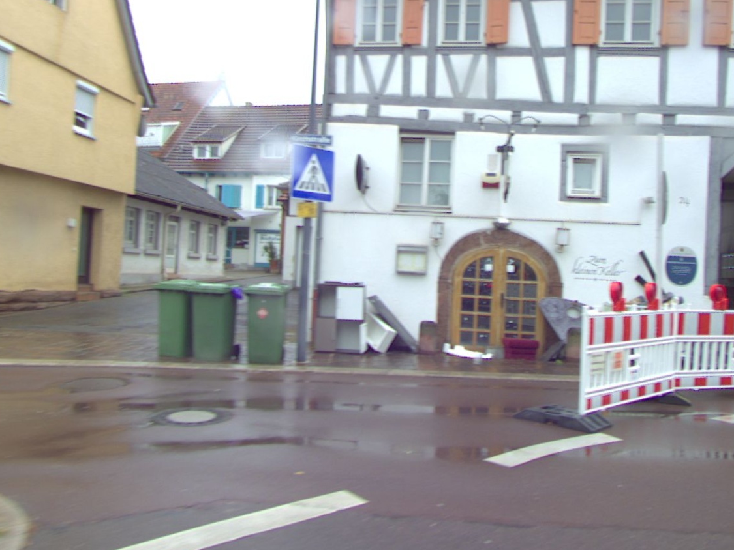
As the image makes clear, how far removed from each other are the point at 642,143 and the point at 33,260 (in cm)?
1335

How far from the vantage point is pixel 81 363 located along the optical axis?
8.35 m

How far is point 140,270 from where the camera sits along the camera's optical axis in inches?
887

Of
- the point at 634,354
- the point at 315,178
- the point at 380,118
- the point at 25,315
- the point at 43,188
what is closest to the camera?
the point at 634,354

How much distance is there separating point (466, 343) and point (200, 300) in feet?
15.0

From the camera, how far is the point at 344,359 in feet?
34.4

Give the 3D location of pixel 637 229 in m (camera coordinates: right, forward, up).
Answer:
(4.46, 10.76, 0.72)

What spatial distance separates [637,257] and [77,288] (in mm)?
13768

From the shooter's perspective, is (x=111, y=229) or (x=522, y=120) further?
(x=111, y=229)

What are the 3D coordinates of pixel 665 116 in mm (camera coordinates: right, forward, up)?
(4929, 10732, 2513)

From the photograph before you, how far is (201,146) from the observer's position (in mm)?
40809

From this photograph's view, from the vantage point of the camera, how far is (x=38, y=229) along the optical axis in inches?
602

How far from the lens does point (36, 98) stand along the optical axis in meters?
14.6

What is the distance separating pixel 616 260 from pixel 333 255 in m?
4.74

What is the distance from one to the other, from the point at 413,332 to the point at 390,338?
0.83m

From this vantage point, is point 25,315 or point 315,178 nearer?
point 315,178

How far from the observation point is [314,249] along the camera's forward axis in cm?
1138

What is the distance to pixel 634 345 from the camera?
6744mm

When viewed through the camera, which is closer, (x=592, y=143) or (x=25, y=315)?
(x=592, y=143)

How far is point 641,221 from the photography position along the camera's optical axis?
10.8 m

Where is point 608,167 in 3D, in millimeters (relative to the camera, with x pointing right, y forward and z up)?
(4020, 10832, 1725)

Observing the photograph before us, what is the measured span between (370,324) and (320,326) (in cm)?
98

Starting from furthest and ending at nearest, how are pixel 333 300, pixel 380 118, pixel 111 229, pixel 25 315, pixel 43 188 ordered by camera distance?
1. pixel 111 229
2. pixel 43 188
3. pixel 25 315
4. pixel 380 118
5. pixel 333 300
